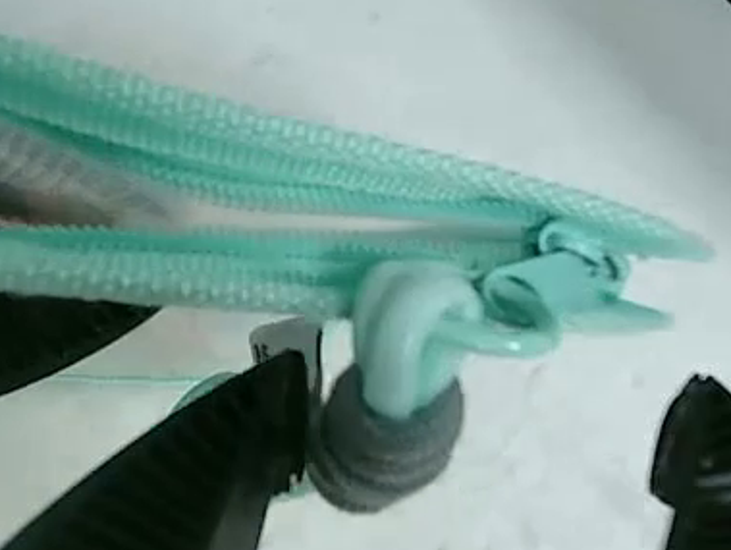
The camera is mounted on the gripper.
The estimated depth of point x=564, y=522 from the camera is 34.5 cm.
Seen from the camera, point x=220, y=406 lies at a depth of 11.8 cm.
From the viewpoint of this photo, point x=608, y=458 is 36.0 cm away.
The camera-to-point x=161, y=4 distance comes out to 38.2 cm.
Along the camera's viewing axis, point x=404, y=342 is 11.5 cm out.
